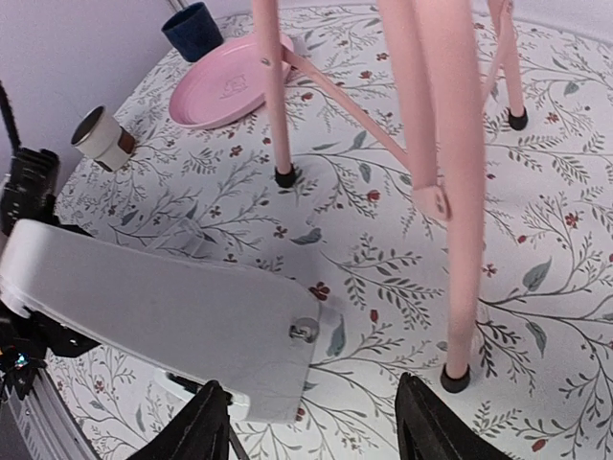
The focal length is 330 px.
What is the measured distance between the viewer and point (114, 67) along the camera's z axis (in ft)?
1.892

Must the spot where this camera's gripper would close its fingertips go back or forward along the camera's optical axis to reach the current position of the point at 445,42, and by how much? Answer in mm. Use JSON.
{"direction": "back", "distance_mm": 32}

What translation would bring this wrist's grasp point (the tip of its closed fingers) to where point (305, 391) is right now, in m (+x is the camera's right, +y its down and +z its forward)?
(-0.003, 0.068, 0.128)

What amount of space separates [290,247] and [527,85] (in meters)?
0.301

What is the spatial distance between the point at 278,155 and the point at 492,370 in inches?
9.07

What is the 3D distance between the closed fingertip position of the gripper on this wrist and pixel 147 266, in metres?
0.078

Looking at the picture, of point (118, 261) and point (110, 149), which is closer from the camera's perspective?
point (118, 261)

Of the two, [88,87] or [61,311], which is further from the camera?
[88,87]

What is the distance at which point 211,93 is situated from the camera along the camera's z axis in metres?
0.433

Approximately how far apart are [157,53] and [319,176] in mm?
629

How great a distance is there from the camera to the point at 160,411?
0.813ft

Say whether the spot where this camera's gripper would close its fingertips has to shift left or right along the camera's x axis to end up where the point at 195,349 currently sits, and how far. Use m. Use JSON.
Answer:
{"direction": "left", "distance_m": 0.053}

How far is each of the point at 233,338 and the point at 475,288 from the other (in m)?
0.119

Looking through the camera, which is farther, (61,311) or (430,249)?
(430,249)

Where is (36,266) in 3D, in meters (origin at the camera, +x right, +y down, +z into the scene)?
(-0.087, 0.012, 0.079)

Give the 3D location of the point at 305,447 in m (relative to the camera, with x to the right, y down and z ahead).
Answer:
(-0.002, 0.159, 0.201)

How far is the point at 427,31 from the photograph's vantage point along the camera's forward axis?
6.2 cm

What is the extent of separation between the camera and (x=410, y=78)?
0.132m

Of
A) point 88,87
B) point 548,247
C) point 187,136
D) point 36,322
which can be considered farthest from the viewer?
point 88,87

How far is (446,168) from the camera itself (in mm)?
85

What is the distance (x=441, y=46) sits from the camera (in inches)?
2.46

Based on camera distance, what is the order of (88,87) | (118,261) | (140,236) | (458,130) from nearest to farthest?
(458,130) → (118,261) → (140,236) → (88,87)

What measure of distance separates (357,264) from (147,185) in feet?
0.995

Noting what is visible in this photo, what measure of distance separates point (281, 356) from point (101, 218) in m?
0.363

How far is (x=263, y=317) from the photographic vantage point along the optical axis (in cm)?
18.7

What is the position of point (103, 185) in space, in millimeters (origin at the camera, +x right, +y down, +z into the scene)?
(-321, -67, 444)

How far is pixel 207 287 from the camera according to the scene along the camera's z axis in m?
0.146
